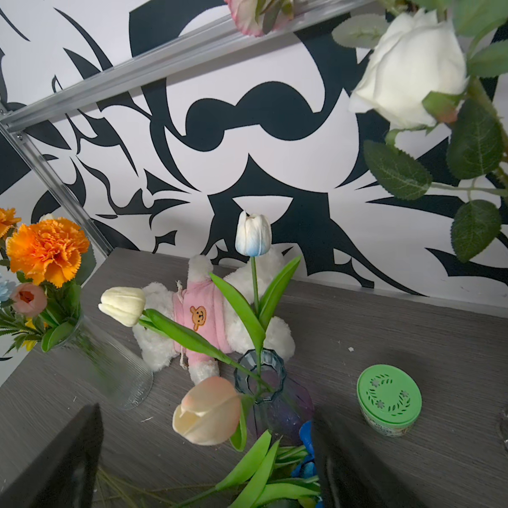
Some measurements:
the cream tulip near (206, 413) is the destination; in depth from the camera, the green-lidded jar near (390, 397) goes closer
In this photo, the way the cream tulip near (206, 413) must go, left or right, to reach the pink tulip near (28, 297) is left.
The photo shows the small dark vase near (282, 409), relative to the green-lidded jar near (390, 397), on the left.
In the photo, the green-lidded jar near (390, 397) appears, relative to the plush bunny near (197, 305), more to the right.
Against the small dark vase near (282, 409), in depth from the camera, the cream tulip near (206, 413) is closer.
